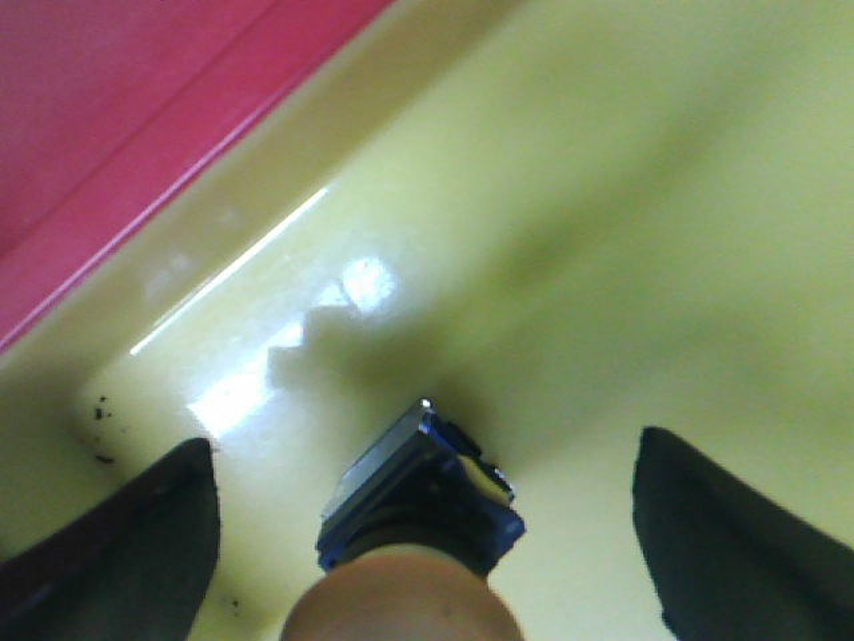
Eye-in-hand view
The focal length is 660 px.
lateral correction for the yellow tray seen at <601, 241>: Right.
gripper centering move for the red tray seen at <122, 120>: Left by 78 millimeters and up by 56 millimeters.
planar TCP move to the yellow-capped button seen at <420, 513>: Left by 3 millimeters and down by 16 millimeters.
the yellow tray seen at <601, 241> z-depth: 163 millimeters.
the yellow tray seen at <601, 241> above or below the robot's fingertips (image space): Above.
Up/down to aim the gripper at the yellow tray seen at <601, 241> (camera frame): Up.
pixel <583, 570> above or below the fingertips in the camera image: Below.
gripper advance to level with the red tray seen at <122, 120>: 70 millimeters.
